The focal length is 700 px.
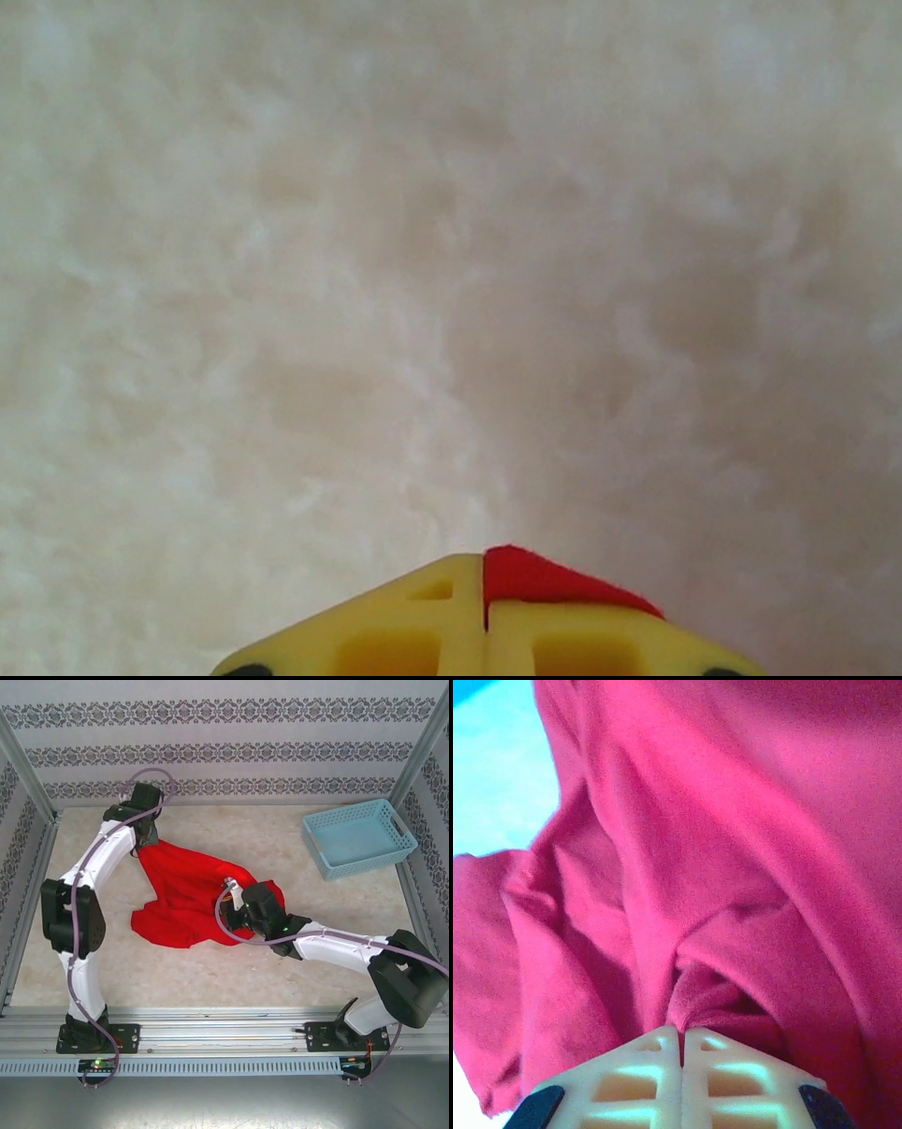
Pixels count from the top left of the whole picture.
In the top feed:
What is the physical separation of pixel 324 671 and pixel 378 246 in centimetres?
22.0

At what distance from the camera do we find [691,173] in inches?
10.04

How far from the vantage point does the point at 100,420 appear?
28.5 centimetres

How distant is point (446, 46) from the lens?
283 mm

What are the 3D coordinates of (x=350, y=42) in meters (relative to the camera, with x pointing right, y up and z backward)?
(-0.042, 0.124, -0.293)

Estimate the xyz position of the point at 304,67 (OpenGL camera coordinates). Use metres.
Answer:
(-0.061, 0.113, -0.295)

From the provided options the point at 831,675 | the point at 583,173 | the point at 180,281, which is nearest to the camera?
the point at 831,675

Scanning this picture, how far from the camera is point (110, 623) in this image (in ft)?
0.88

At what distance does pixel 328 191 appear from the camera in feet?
0.93

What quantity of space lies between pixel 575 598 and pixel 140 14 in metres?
0.33

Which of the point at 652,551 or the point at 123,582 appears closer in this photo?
the point at 652,551

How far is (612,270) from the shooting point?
255mm

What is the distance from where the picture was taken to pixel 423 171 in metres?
0.28

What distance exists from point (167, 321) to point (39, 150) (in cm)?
10.5

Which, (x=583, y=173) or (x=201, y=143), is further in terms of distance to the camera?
(x=201, y=143)

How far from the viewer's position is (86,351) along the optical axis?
0.29m

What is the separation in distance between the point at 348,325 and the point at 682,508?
0.456 ft
